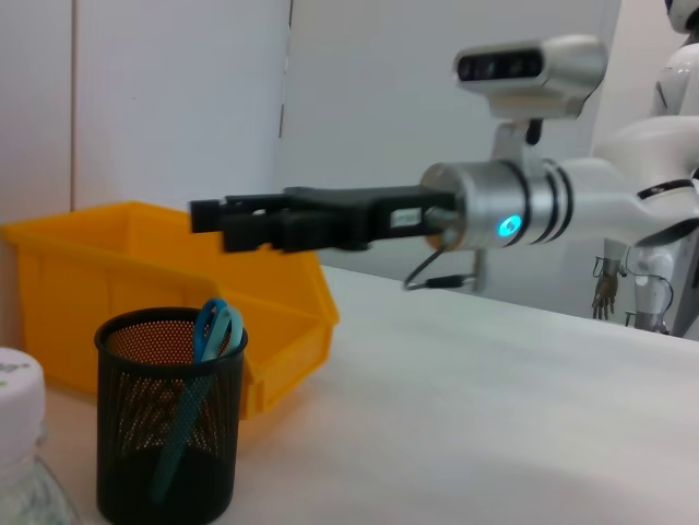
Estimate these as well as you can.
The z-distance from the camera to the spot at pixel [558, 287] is 33.4 in.
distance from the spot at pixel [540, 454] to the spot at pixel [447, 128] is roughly 17.9 in
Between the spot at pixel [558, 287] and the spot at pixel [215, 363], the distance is 23.8 in.
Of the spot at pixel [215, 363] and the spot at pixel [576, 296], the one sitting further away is the spot at pixel [576, 296].
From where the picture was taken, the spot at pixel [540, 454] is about 19.4 in away.
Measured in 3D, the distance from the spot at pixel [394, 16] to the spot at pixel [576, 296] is 66.8 in.
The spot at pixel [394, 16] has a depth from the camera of 31.8 in.
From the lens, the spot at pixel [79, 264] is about 18.2 in away.
